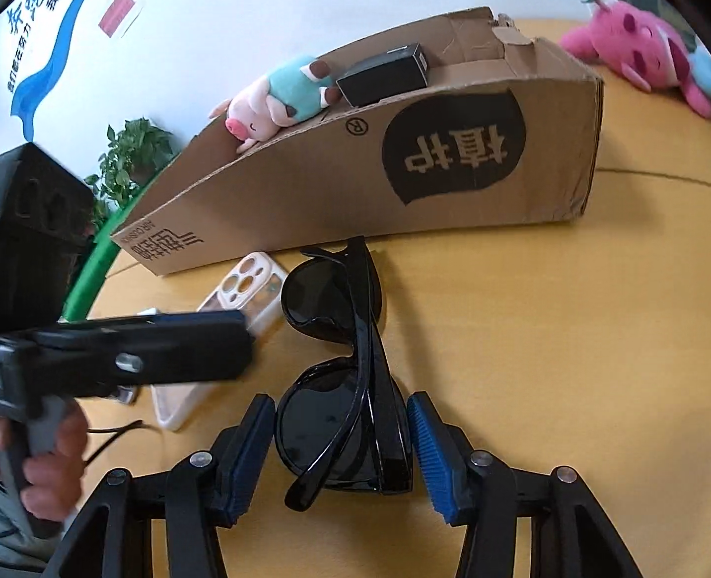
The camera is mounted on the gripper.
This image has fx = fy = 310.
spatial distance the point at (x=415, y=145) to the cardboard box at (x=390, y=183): 2.9 centimeters.
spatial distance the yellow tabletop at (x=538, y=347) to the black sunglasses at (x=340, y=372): 8.9 centimeters.
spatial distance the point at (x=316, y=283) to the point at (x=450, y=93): 11.4 centimeters.
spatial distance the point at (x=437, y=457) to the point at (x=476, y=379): 5.7 centimeters.
